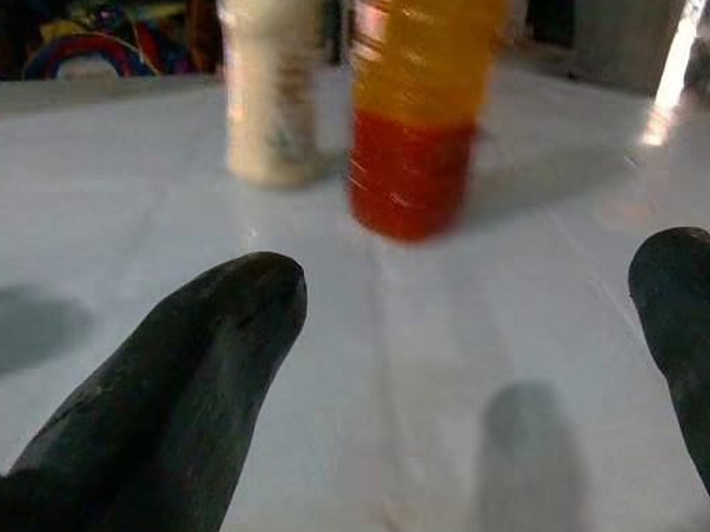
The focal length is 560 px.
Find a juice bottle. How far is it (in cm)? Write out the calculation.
Pixel: (417, 73)
Edges: (354, 79), (485, 85)
Apparent size = √((485 - 354)² + (85 - 79)²) = 131 px
Physical size ≈ 5.6 cm
Depth = focal length × physical size / apparent size = 560 × 5.6 / 131 = 23.9 cm
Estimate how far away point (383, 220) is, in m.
0.257
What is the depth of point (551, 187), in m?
0.405
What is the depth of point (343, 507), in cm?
16.4
